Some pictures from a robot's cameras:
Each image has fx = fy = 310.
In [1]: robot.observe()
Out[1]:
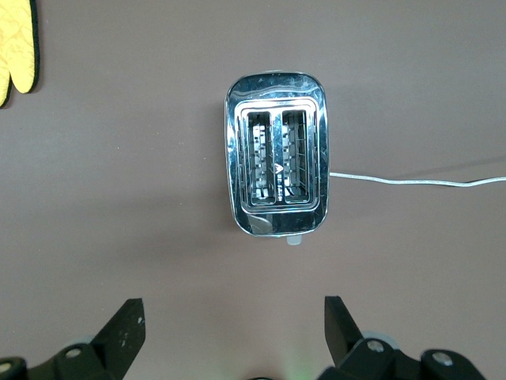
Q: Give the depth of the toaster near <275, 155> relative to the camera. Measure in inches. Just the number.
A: 18.1
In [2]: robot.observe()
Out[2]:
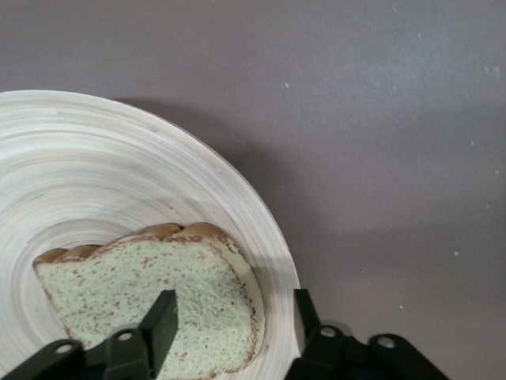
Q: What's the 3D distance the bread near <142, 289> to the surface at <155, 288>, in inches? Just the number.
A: 0.4
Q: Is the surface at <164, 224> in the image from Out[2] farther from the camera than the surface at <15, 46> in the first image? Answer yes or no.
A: No
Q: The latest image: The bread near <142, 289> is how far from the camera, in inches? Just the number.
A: 7.9
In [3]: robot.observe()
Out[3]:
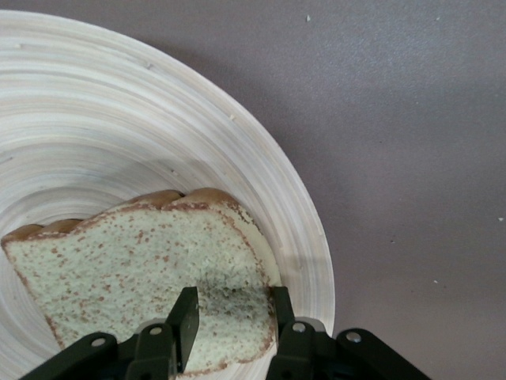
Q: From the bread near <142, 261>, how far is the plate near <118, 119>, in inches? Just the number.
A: 2.9
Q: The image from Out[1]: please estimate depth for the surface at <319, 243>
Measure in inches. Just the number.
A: 26.3
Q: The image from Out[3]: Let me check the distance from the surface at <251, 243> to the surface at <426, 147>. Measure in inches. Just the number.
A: 4.7
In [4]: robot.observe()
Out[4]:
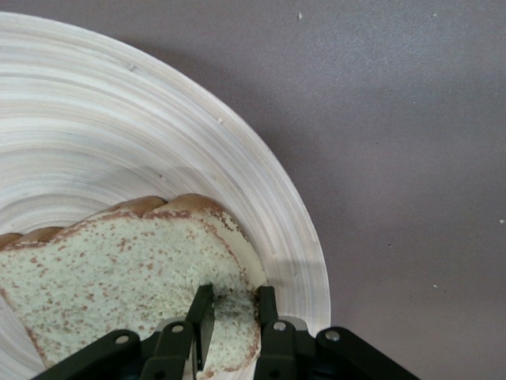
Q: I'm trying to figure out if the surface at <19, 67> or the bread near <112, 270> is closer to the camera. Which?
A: surface at <19, 67>
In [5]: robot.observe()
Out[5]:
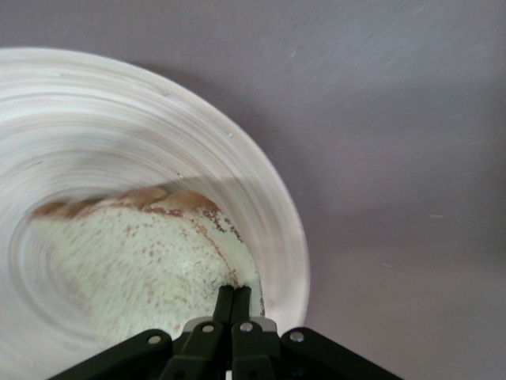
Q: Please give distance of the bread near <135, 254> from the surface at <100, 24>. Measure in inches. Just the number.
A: 5.9
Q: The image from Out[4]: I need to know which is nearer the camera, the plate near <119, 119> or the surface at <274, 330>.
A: surface at <274, 330>
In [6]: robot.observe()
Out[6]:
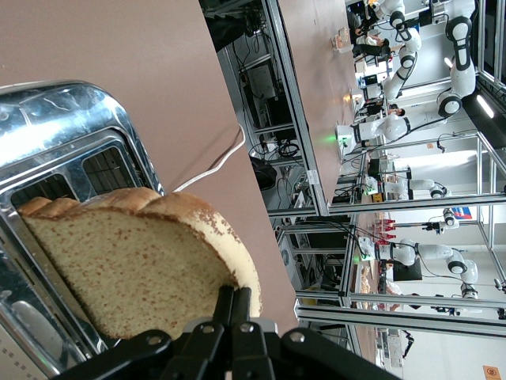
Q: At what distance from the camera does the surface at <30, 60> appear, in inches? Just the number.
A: 14.3
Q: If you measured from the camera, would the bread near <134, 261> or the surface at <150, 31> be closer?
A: bread near <134, 261>
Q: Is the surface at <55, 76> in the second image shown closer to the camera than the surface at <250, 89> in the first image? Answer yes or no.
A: Yes
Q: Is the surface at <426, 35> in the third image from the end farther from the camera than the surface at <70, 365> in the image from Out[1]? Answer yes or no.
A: Yes
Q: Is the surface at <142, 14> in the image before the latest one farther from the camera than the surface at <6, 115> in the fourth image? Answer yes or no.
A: Yes
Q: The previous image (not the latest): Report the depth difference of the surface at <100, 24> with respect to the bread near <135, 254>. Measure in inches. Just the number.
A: 1.1
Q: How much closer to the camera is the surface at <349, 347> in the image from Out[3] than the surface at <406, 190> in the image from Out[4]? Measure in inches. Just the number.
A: 3.2
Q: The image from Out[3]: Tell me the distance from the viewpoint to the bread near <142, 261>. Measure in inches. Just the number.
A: 6.4
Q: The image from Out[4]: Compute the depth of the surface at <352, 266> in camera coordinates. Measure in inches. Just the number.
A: 7.7
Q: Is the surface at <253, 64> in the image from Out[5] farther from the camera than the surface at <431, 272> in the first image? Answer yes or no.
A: No
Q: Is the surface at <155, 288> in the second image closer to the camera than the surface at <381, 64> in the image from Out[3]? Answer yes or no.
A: No
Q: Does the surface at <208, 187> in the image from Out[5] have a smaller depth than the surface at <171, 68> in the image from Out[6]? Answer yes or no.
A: Yes
